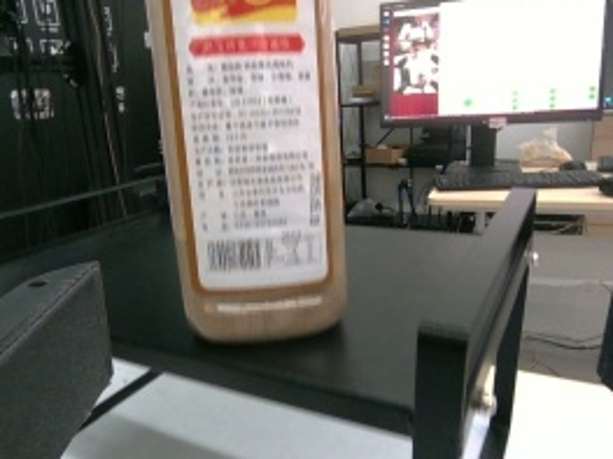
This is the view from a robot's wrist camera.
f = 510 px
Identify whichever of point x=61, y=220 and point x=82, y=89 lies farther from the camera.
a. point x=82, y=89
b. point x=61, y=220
b. point x=61, y=220

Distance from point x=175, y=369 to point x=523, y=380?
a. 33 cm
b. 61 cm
a. 33 cm

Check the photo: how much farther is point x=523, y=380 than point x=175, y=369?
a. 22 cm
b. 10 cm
a. 22 cm

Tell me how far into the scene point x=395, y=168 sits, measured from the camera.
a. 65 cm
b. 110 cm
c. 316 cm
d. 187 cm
c. 316 cm

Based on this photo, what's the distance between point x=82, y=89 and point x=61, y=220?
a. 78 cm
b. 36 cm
a. 78 cm

